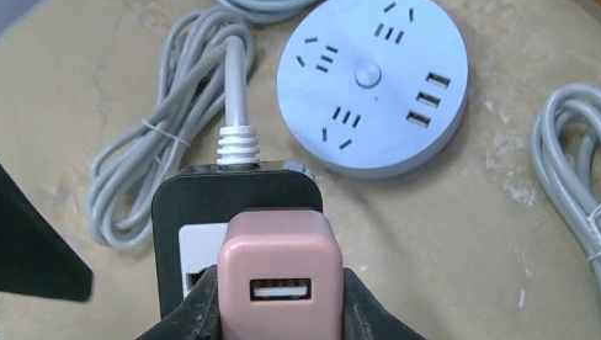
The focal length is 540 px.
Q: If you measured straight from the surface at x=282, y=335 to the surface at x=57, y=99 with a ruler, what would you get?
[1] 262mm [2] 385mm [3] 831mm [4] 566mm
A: [2]
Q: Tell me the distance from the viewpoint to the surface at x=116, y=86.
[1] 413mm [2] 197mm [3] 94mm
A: [1]
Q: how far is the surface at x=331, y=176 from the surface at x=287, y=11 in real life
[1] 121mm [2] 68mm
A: [1]
